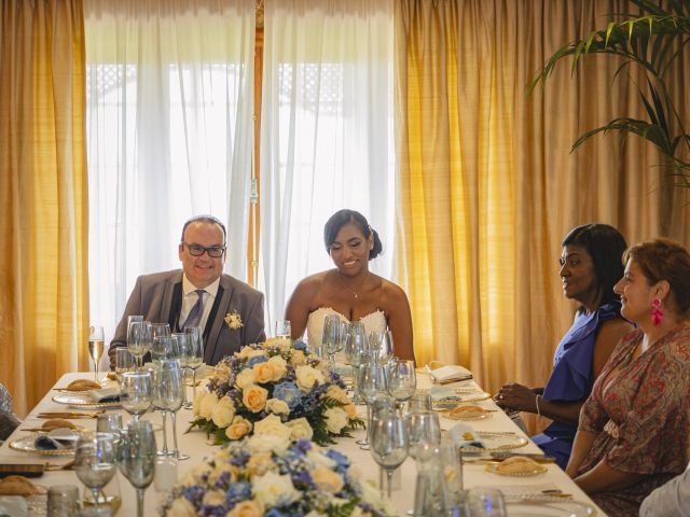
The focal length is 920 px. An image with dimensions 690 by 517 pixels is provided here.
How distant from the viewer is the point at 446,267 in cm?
558

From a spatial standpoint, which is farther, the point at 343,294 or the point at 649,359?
the point at 343,294

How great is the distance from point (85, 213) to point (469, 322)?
2.41 m

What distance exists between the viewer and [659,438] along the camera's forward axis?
271 centimetres

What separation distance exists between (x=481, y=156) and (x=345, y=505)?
442cm

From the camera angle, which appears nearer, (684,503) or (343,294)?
(684,503)

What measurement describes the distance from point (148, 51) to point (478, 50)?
79.0 inches

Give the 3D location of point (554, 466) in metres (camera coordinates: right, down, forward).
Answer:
(0.54, 0.54, 2.38)

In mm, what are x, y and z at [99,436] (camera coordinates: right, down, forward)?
(-468, 340, 1756)

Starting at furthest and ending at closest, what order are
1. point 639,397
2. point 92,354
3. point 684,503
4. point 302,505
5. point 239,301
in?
point 239,301
point 92,354
point 639,397
point 684,503
point 302,505

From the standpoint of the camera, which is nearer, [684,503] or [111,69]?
[684,503]

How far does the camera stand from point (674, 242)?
2.93 m

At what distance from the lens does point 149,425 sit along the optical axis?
1.75 metres

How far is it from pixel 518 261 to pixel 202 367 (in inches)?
95.1

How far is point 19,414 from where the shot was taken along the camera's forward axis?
545 cm

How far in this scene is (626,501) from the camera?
280 cm

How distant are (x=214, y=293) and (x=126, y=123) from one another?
1660 mm

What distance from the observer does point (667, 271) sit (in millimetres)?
2883

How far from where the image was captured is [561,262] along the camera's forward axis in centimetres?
385

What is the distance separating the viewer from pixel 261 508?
138 centimetres

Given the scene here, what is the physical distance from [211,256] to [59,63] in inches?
73.7

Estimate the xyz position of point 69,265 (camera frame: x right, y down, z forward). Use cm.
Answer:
(-165, 4, 551)

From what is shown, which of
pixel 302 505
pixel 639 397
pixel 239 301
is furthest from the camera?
pixel 239 301
